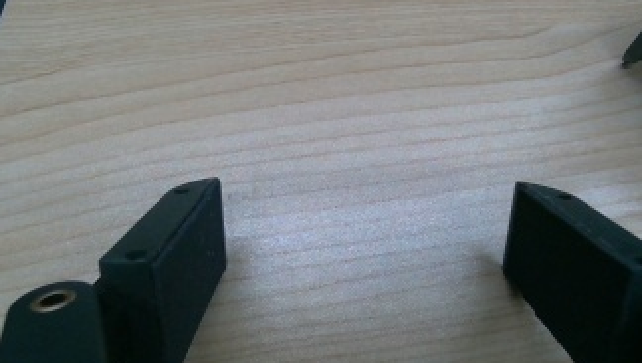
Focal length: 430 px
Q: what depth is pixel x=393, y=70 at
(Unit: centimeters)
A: 14.0 centimeters.
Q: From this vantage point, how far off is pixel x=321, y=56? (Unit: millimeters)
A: 143 millimeters.
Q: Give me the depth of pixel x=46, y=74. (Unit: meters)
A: 0.139 meters.
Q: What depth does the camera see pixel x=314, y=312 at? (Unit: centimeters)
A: 10.3 centimeters.
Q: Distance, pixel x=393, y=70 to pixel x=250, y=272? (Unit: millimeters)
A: 78 millimeters.
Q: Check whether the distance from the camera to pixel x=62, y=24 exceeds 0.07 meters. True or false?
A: True.
